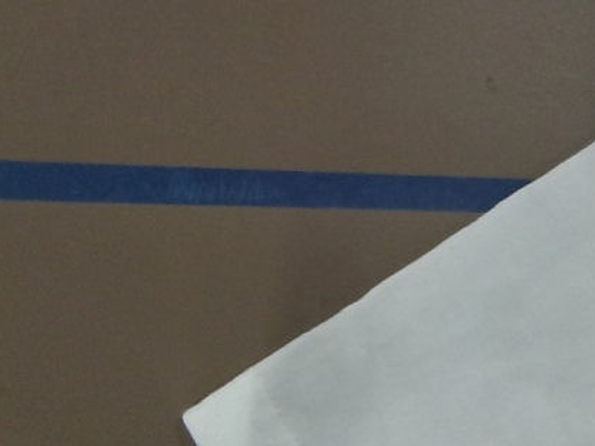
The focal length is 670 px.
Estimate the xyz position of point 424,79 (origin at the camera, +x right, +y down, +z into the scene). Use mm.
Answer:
(36, -40, 185)

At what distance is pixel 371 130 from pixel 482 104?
0.034 metres

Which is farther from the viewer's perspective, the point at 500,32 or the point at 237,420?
the point at 500,32

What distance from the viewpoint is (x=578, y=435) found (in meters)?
0.180

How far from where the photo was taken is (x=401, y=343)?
0.176 metres

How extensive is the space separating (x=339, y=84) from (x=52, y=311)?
94mm

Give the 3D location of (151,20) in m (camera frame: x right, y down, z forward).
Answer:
(-0.038, -0.053, 0.175)

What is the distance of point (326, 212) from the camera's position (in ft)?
0.580

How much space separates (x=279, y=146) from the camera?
177 mm

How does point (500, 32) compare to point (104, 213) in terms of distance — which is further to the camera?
point (500, 32)

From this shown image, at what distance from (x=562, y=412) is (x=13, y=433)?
13.9cm

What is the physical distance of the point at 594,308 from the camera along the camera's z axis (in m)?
0.185

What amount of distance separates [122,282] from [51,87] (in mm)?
53

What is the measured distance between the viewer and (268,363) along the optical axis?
0.170 m

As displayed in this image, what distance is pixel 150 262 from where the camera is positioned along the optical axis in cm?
16.8

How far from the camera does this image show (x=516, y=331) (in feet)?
0.594

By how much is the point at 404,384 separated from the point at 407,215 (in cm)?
4.5

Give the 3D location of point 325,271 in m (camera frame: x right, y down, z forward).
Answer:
(0.007, 0.013, 0.175)

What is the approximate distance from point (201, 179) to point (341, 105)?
43 millimetres

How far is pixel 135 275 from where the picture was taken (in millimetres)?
168
